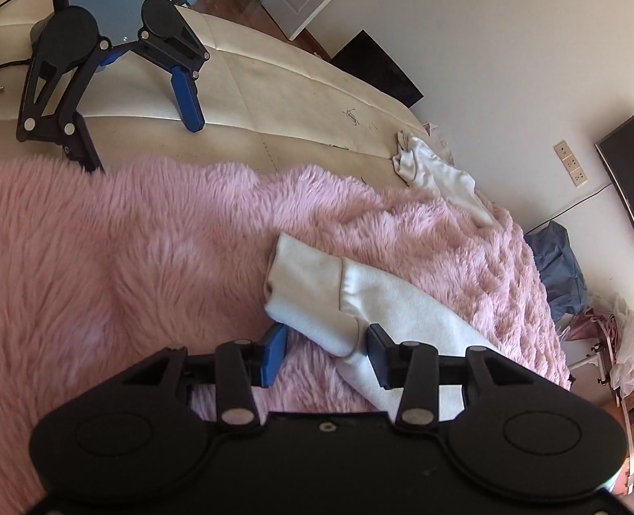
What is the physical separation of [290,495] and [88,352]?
11.2 cm

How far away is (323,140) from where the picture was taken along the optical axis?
0.397m

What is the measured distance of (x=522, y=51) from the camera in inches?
46.53

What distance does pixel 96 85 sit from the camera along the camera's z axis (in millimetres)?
182

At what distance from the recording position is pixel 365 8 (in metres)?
1.676

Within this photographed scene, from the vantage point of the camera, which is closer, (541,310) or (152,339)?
(152,339)

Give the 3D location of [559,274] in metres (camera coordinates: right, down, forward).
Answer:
(1.221, 0.088, 1.188)

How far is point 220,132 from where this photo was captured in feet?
0.888

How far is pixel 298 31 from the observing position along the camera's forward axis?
189.0cm

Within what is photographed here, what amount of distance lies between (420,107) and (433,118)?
0.371ft

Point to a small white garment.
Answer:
(436,176)

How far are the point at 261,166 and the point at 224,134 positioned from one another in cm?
5.0

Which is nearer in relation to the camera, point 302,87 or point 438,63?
point 302,87

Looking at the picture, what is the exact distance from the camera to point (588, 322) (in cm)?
120.1

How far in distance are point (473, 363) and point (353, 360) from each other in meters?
0.078

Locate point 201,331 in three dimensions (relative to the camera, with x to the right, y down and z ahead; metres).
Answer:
(-0.059, 0.038, 0.146)

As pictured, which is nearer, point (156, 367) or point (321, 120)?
point (156, 367)

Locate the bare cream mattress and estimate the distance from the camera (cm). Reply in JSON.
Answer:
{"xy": [280, 110], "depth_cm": 36.2}

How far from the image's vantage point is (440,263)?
1.021 ft

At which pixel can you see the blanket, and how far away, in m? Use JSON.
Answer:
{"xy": [136, 254], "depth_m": 0.141}
